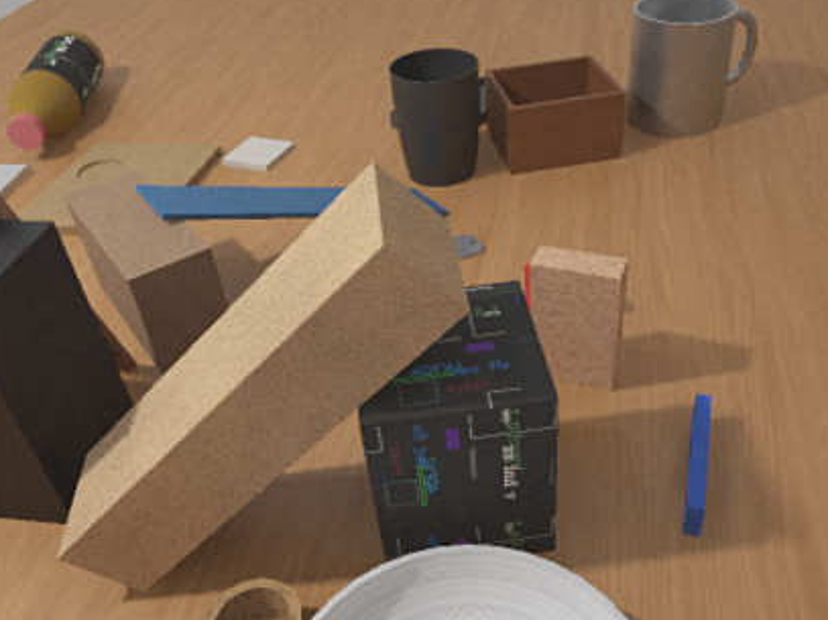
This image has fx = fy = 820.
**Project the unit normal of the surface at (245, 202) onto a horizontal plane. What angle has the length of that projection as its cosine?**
69 deg

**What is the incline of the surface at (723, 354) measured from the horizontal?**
0 deg

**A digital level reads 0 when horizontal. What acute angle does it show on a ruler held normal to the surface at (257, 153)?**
89 deg

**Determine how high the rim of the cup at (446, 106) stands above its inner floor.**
88 mm

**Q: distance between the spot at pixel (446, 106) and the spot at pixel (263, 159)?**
191 mm

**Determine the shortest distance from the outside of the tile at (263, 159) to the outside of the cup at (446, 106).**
118 mm

